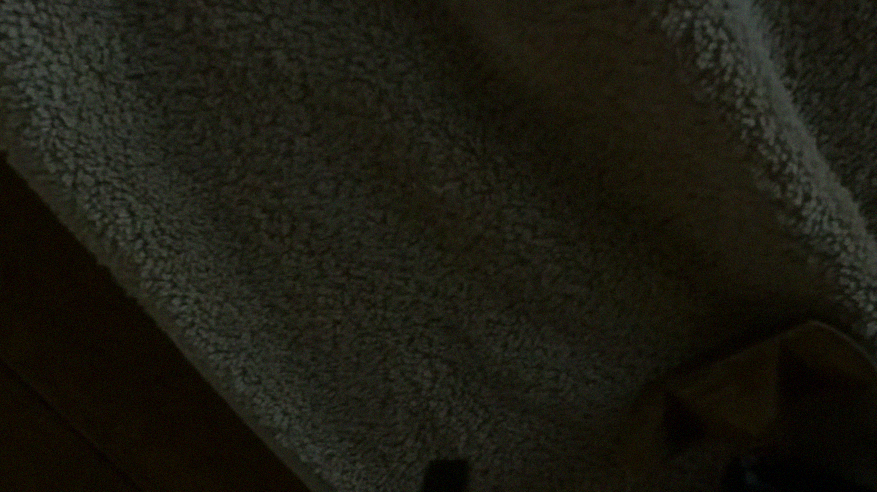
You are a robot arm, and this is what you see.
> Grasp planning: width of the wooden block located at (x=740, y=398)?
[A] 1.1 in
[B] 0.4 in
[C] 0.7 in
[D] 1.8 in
[A] 1.1 in
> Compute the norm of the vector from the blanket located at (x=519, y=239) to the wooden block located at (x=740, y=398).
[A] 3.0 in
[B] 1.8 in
[A] 3.0 in
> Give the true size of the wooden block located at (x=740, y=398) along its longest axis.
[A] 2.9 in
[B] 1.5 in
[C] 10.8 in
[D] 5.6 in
[A] 2.9 in
